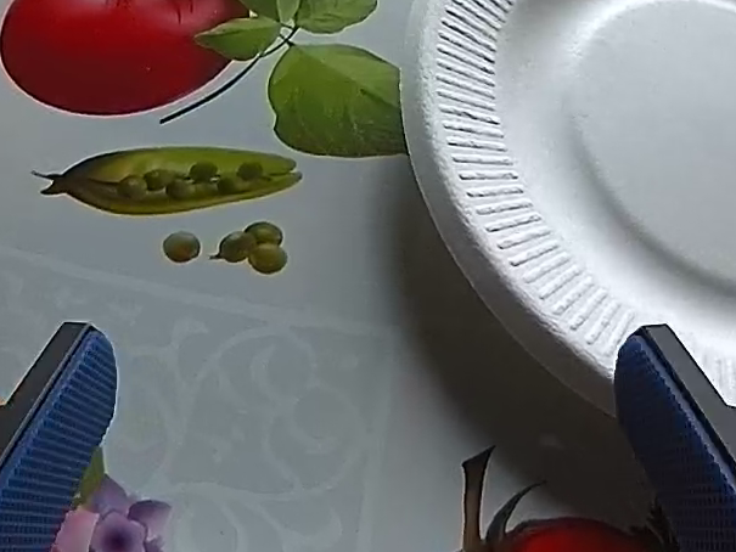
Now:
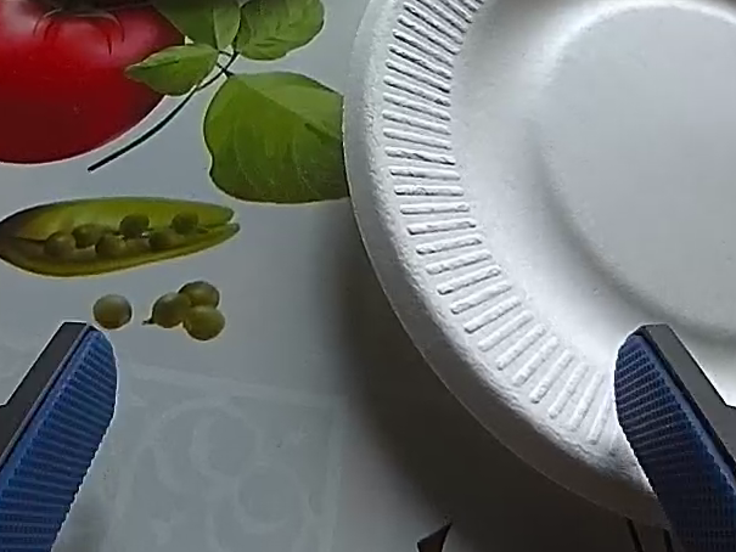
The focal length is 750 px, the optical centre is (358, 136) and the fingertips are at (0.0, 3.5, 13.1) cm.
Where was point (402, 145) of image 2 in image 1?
[454, 106]
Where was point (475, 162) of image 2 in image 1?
[516, 125]
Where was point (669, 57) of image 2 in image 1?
[691, 45]
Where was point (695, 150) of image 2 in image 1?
[714, 126]
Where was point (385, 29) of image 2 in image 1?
[434, 10]
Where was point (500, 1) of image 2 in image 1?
out of view
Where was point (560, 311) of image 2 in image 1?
[594, 256]
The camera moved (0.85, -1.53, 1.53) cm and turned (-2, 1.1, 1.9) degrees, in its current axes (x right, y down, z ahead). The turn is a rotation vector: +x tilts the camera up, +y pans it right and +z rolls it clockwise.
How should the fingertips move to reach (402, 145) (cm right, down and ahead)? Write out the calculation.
In image 1: (454, 106)
Lens distortion: small
With the camera's turn undone = (454, 106) rotated by (2, -1.1, -1.9) degrees = (438, 77)
Parallax in y = 77 − 145 = -68 px
Pixels from centre = 77 − 136 = -59 px
Depth = (focal length × move down − pixels from centre × move ahead) ÷ parallax = (750 × (-1.53) − (-59) × 1.53) ÷ (-68) = (-1147.5 − (-90.27)) ÷ (-68) = -1057.23 ÷ (-68) = 15.5 cm
Right of the camera = (x − centre x) × depth ÷ focal length = (402 − 358) × 15.5 ÷ 750 = 0.9 cm
Down from the camera = (y − centre y) × depth ÷ focal length = (145 − 136) × 15.5 ÷ 750 = 0.2 cm
From the fingertips = (right, down, depth) − fingertips = (0.9, 0.2, 15.5) − (0.0, 3.5, 13.1) = (0.9, -3.3, 2.4) cm
Between the fingers? no
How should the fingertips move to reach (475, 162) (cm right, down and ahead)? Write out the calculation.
In image 1: (516, 125)
Lens distortion: small
With the camera's turn undone = (516, 125) rotated by (2, -1.1, -1.9) degrees = (500, 94)
Parallax in y = 94 − 162 = -68 px
Pixels from centre = 94 − 136 = -42 px
Depth = (focal length × move down − pixels from centre × move ahead) ÷ parallax = (750 × (-1.53) − (-42) × 1.53) ÷ (-68) = (-1147.5 − (-64.26)) ÷ (-68) = -1083.24 ÷ (-68) = 15.9 cm
Right of the camera = (x − centre x) × depth ÷ focal length = (475 − 358) × 15.9 ÷ 750 = 2.5 cm
Down from the camera = (y − centre y) × depth ÷ focal length = (162 − 136) × 15.9 ÷ 750 = 0.6 cm
From the fingertips = (right, down, depth) − fingertips = (2.5, 0.6, 15.9) − (0.0, 3.5, 13.1) = (2.5, -2.9, 2.8) cm
Between the fingers? no
